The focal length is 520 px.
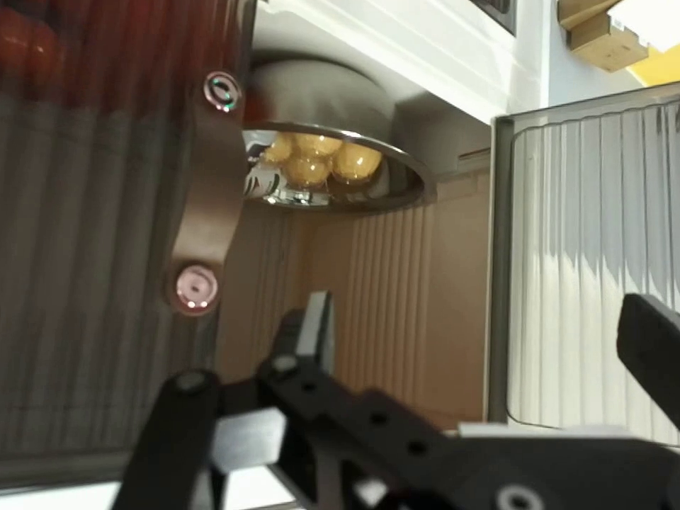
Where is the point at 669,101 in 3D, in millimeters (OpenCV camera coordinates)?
(186, -87, 283)

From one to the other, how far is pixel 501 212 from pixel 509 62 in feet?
0.350

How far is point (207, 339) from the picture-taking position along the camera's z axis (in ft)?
0.636

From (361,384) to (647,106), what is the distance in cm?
30.5

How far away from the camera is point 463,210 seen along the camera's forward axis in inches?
15.56

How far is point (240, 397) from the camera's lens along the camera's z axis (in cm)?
11.4

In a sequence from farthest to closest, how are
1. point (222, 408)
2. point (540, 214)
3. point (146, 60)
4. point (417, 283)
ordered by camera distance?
1. point (417, 283)
2. point (540, 214)
3. point (146, 60)
4. point (222, 408)

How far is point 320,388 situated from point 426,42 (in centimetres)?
24.6

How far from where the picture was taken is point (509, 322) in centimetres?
31.9

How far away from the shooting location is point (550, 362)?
0.981 ft

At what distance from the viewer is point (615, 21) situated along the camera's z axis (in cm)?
98.1

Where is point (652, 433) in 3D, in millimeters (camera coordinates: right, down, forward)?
(161, 92, 259)

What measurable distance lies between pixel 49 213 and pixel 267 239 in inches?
14.48

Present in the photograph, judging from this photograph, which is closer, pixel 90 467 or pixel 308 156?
pixel 90 467

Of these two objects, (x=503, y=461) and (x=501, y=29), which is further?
(x=501, y=29)

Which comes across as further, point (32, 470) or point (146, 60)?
point (146, 60)

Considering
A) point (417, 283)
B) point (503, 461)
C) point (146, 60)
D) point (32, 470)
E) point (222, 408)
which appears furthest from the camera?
point (417, 283)

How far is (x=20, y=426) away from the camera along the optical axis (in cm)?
15.5

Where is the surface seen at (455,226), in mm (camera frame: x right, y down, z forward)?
(90, -22, 400)

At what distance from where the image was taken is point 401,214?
459 millimetres

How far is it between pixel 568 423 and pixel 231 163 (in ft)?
0.755

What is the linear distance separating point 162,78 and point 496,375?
24.2 centimetres

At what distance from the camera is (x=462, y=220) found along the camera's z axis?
0.395 m
